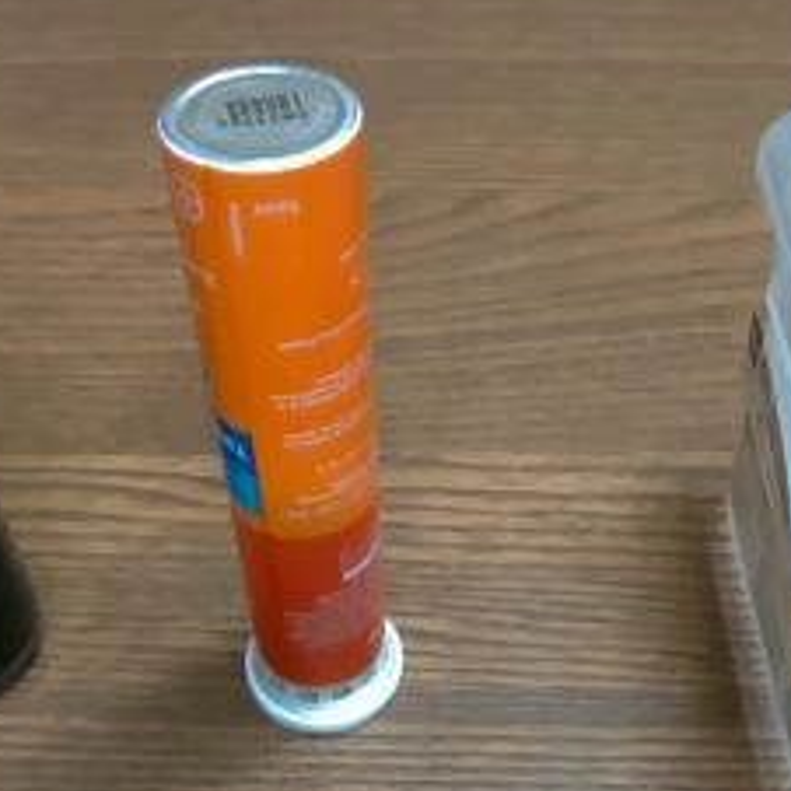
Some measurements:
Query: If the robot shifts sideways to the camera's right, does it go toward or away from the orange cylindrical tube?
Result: away from
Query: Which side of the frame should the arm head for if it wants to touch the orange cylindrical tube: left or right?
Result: left
